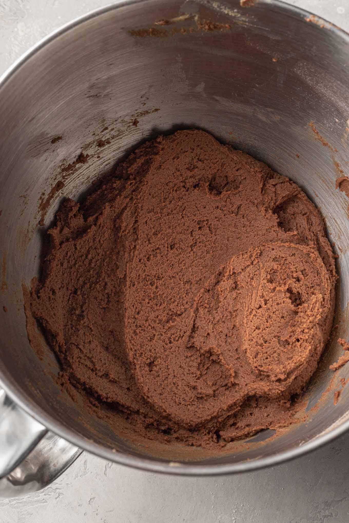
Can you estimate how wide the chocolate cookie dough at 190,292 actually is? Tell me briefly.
Close to 16.8 cm.
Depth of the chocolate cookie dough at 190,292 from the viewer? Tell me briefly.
Depth: 30.8 cm.
